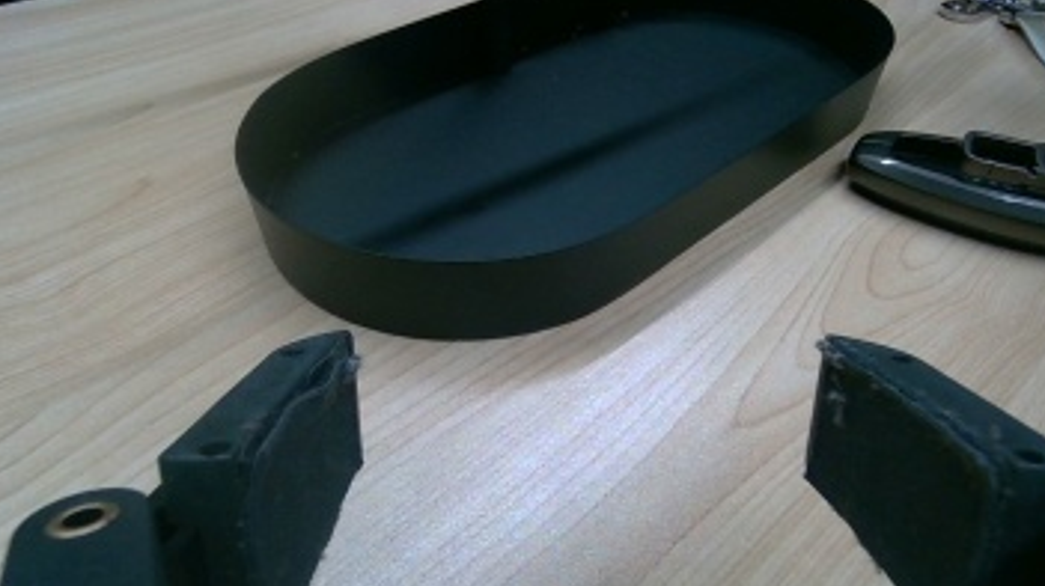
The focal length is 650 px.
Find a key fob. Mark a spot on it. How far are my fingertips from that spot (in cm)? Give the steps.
Where the fingertips would meet: pixel (579, 379), depth ≈ 11.4 cm
Key fob: pixel (1004, 191), depth ≈ 21.8 cm
Ahead = object depth − fingertip depth = 21.8 − 11.4 = 10.4 cm
Right of the fingertips ≈ 15.4 cm
Down from the fingertips ≈ -5.7 cm
Distance = √(ahead² + right² + down²) = √(10.4² + 15.4² + (-5.7)²) = 19.4 cm
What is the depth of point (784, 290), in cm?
20.8
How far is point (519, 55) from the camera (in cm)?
31.7
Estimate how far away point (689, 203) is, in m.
0.202
